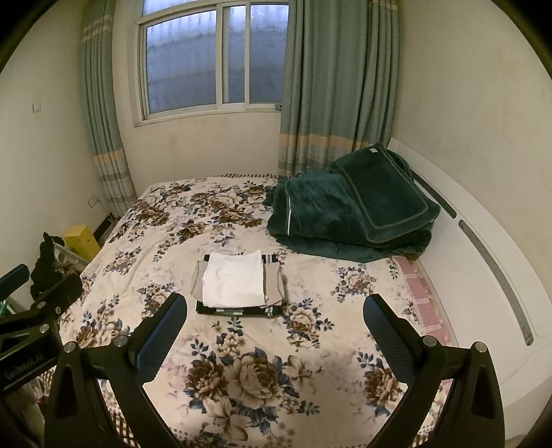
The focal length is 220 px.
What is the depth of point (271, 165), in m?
1.732
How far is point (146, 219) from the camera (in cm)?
116.7
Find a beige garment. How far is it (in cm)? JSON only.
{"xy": [273, 270], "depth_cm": 77.5}
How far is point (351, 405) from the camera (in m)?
0.509
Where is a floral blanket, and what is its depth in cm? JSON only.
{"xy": [307, 377], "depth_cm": 59.7}
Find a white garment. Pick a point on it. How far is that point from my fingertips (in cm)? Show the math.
Where the fingertips would meet: pixel (280, 290), depth ≈ 12.9 cm
White garment: pixel (233, 279), depth ≈ 69.9 cm
Ahead = object depth - fingertip depth = 69.9 - 12.9 = 57.0 cm
Right of the fingertips ≈ -15.5 cm
Down from the fingertips ≈ 12.4 cm
Distance = √(ahead² + right² + down²) = √(57.0² + (-15.5)² + 12.4²) = 60.4 cm
